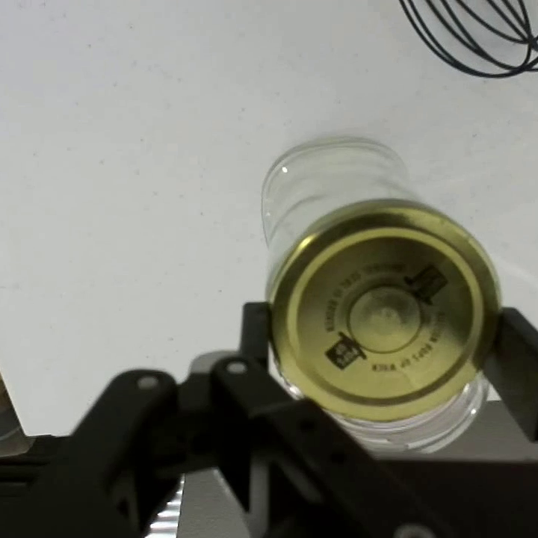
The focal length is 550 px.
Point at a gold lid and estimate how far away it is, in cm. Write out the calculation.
Position in the image: (385, 294)
Edges: (271, 318), (499, 302)
Size in pixels = sqrt((499 - 271)^2 + (318 - 302)^2) = 229 px
Physical size: about 6.3 cm
Depth = focal length * physical size / size in pixels = 550 * 6.3 / 229 = 15.1 cm
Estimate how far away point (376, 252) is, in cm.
15.0
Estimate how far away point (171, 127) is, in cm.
30.3
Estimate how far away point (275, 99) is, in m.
0.30
